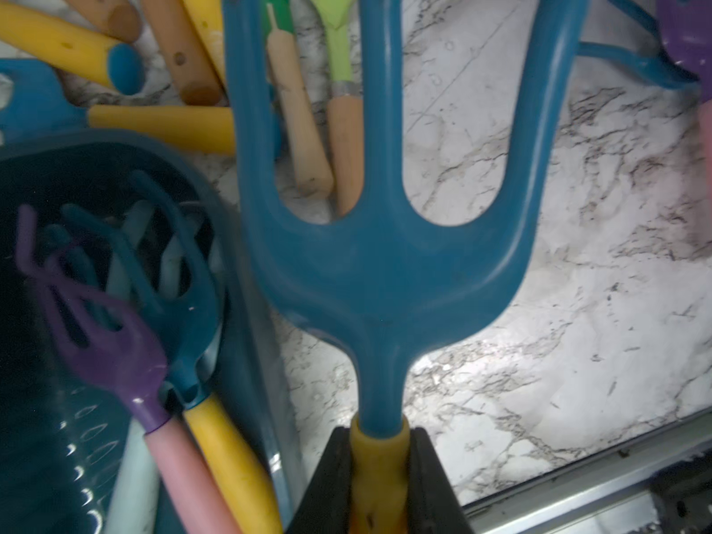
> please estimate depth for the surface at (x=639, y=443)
19.0 centimeters
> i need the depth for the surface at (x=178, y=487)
16.8 centimeters
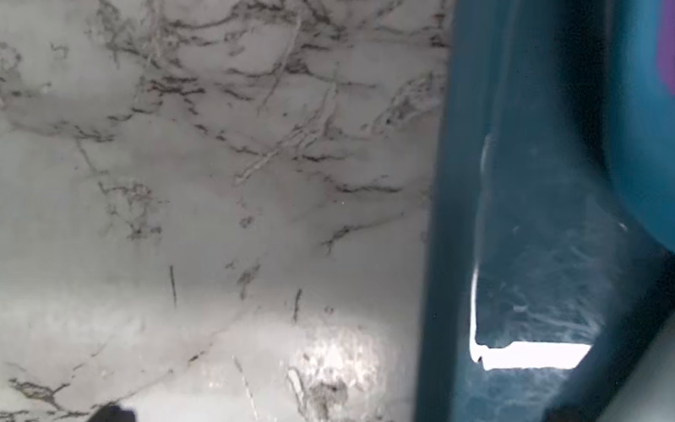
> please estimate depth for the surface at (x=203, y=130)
15.0 centimeters
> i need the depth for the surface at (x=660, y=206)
11.6 centimeters
